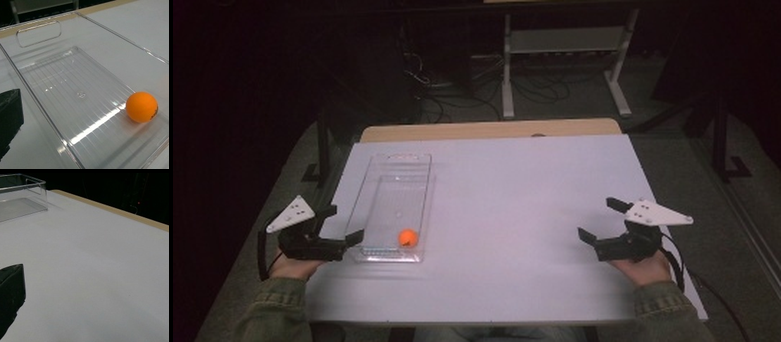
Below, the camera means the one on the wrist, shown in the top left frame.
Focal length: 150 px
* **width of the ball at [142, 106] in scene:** 1.5 inches
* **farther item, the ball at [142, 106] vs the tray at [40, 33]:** the tray
